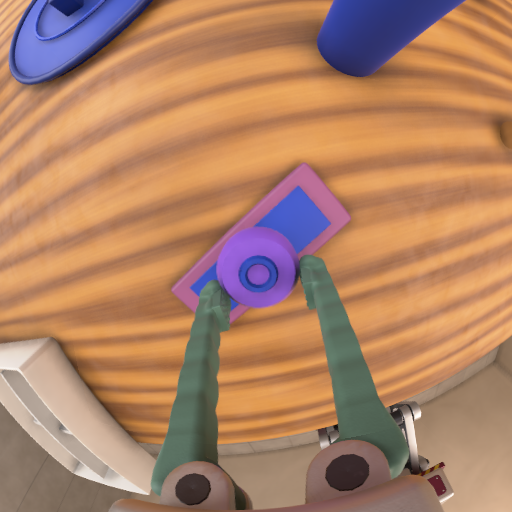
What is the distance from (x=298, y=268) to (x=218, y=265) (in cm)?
5.3

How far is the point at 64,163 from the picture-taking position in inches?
7.86

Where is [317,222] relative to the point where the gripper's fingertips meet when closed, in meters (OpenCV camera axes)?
(0.049, -0.050, 0.037)

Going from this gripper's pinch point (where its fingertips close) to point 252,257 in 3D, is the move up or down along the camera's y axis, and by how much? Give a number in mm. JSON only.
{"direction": "up", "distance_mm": 20}

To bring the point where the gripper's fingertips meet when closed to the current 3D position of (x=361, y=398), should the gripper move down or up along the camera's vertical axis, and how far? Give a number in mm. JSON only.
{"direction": "down", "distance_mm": 18}

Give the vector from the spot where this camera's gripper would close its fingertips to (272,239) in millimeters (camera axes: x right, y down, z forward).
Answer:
(5, -31, -22)

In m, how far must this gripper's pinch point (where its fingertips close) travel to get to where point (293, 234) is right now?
0.063

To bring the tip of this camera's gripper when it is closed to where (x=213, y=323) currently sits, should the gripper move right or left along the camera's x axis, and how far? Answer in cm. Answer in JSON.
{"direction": "left", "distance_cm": 2.8}

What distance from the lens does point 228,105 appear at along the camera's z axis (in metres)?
0.190

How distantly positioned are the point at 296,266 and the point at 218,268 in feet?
0.168

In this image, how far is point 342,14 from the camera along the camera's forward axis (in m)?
0.105

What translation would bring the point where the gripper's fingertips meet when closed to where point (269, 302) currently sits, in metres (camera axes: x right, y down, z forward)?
(0.004, 0.011, -0.011)

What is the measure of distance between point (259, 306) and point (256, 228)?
0.172 feet

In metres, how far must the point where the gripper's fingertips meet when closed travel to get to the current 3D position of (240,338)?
0.113

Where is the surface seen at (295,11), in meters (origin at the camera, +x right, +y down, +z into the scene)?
(0.041, -0.251, 0.155)

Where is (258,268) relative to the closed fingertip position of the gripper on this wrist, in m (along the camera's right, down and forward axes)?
(-0.004, -0.013, -0.018)

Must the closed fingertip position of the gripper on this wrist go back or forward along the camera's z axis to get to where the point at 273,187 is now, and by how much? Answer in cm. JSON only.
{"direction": "forward", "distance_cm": 3.9}

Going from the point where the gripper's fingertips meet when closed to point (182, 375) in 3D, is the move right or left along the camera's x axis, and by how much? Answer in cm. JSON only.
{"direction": "left", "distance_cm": 3.4}

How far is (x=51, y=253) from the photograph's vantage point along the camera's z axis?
230 millimetres

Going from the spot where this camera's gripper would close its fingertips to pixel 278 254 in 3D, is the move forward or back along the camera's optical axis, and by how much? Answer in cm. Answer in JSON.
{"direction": "back", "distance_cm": 2.1}
